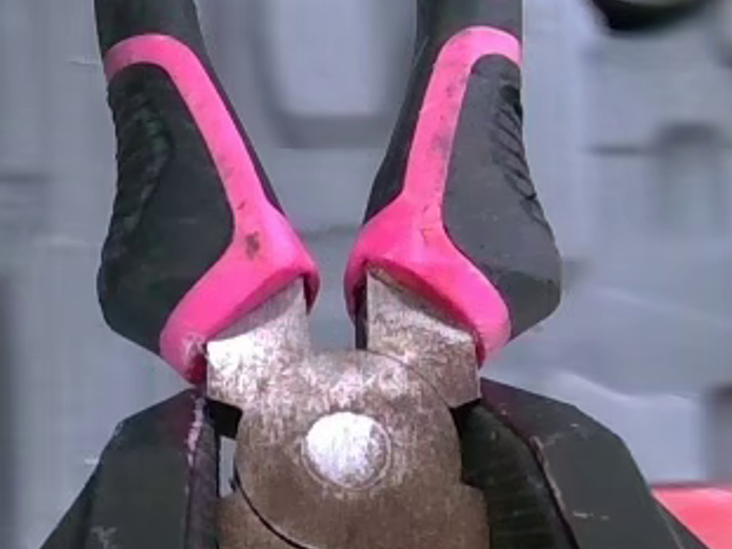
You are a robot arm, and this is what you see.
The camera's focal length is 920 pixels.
The camera sees pixel 584,53 at a depth of 17.2 cm.
Pixel 328,128 and the pliers located at 210,173 are 7.9 cm apart.
Out of the pliers located at 210,173 and pixel 603,43, closest to the camera is the pliers located at 210,173.
Pixel 328,128 lies at roughly 16.9 cm from the camera.
